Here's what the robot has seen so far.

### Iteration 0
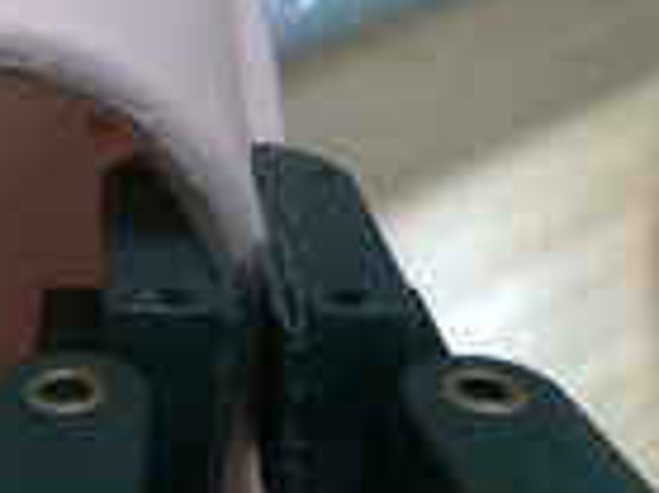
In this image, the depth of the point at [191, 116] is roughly four inches.
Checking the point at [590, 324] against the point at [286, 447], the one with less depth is the point at [286, 447].

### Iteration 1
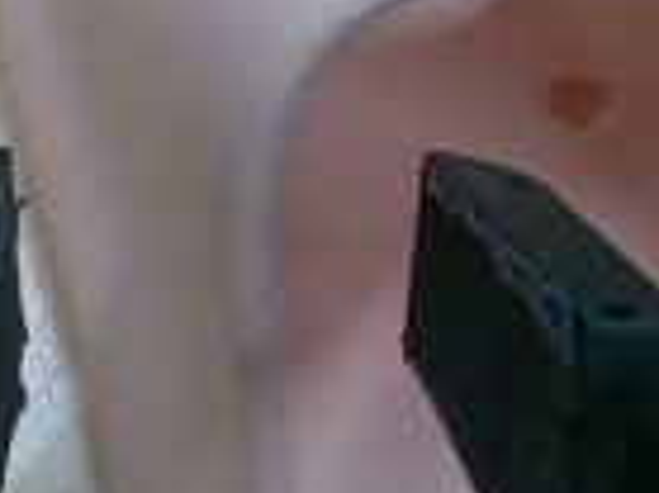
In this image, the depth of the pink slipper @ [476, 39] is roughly seven inches.
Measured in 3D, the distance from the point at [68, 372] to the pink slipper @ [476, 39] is three inches.
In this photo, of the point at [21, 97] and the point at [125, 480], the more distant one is the point at [21, 97].

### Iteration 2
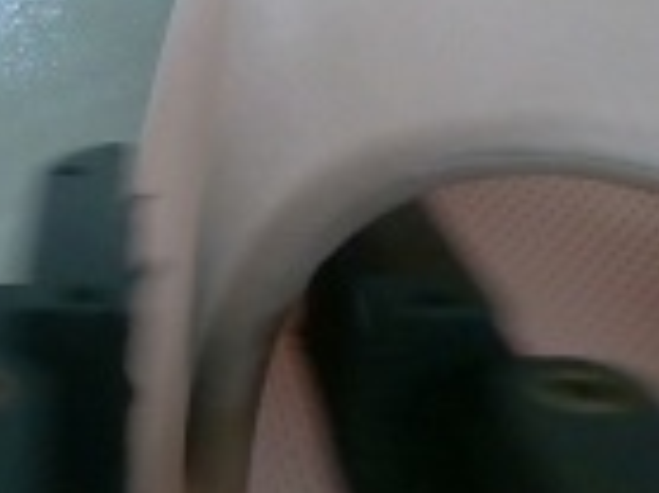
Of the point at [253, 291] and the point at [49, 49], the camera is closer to the point at [253, 291].
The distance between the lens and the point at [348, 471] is three inches.
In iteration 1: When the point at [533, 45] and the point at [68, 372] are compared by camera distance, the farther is the point at [533, 45].
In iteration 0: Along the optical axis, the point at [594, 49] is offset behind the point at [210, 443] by seven inches.
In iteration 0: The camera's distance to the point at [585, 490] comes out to three inches.
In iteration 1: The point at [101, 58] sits five inches from the camera.
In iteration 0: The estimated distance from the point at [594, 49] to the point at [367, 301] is eight inches.
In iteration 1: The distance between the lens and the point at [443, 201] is four inches.
